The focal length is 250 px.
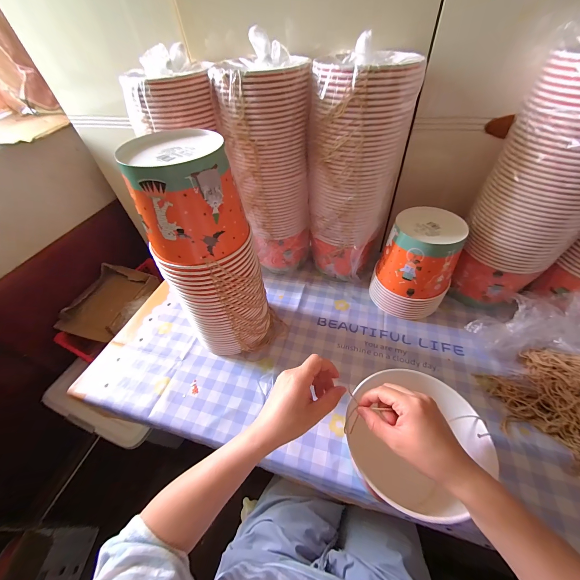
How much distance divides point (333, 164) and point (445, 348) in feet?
1.43

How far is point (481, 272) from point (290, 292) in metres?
0.43

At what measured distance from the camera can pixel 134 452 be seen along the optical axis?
46.19 inches

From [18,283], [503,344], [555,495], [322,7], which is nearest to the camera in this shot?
[555,495]

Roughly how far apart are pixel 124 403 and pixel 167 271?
294 mm

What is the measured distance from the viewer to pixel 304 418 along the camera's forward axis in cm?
28.3

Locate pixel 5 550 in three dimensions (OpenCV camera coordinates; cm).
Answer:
(-82.0, 75.0, 72.5)

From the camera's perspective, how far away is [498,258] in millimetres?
488

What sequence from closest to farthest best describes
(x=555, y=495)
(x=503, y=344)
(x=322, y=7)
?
(x=555, y=495) → (x=503, y=344) → (x=322, y=7)

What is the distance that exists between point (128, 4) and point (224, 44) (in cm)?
148.4

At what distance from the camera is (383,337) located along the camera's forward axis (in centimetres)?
55.6

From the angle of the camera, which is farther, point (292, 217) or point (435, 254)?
point (292, 217)

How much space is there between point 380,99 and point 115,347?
69.7cm

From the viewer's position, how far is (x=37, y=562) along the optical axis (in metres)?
0.70

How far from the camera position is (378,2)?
2.192 ft

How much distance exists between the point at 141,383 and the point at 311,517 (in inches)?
16.23

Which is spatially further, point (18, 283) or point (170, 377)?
point (18, 283)

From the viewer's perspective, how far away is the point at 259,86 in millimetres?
396

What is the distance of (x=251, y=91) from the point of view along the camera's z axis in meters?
0.40

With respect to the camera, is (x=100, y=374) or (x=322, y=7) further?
(x=322, y=7)

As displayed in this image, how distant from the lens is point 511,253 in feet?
1.52

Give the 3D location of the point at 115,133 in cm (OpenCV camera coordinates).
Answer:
(-66.1, -59.3, 95.5)

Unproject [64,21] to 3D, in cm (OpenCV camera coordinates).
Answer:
(-110.3, -131.1, 123.1)
